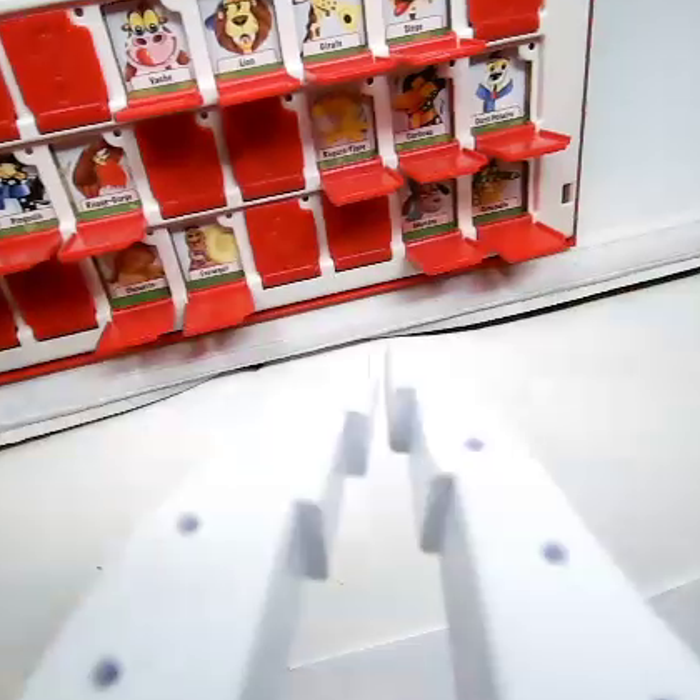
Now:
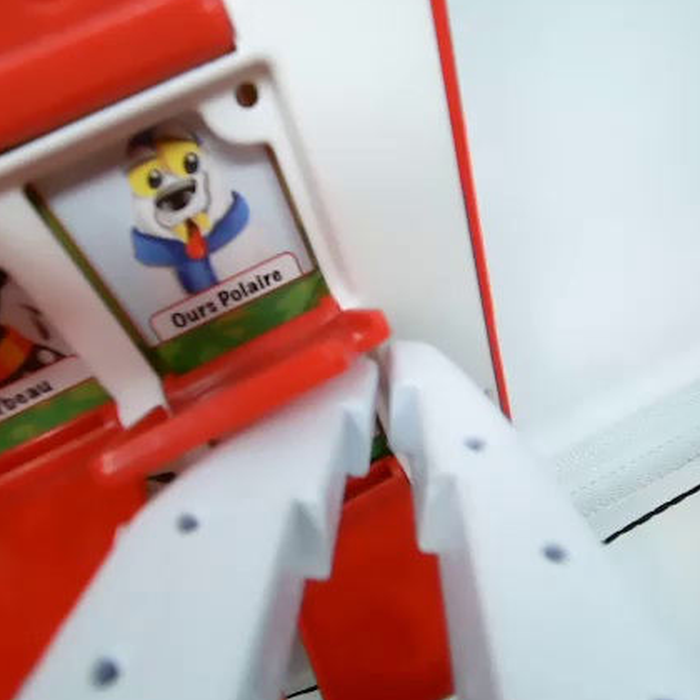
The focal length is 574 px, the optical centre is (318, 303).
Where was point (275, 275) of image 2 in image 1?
[511, 114]
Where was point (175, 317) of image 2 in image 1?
[477, 119]
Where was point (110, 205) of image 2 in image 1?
[479, 73]
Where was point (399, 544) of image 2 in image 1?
[528, 232]
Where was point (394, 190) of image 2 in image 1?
[563, 86]
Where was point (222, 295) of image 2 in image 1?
[493, 116]
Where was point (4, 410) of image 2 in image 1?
[417, 136]
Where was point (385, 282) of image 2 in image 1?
[551, 119]
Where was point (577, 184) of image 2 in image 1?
[621, 121]
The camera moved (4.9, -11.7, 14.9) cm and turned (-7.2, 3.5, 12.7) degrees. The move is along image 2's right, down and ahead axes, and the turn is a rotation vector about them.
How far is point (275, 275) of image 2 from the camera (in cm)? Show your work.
In image 1: (511, 114)
Lens distortion: small
Without the rotation = (511, 114) rotated by (7.2, -3.5, -12.7) degrees = (427, -2)
Parallax in y = -2 - 275 = -277 px
Pixels from centre = -2 - 303 = -305 px
Depth = (focal length * move down - pixels from centre * move ahead) / parallax = (574 * (-11.7) - (-305) * 14.9) / (-277) = (-6715.8 - (-4544.5)) / (-277) = -2171.3 / (-277) = 7.8 cm
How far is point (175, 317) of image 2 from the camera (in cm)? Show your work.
In image 1: (477, 119)
Lens distortion: small
Without the rotation = (477, 119) rotated by (7.2, -3.5, -12.7) degrees = (394, 11)
Parallax in y = 11 - 317 = -306 px
Pixels from centre = 11 - 303 = -292 px
Depth = (focal length * move down - pixels from centre * move ahead) / parallax = (574 * (-11.7) - (-292) * 14.9) / (-306) = (-6715.8 - (-4350.8)) / (-306) = -2365 / (-306) = 7.7 cm
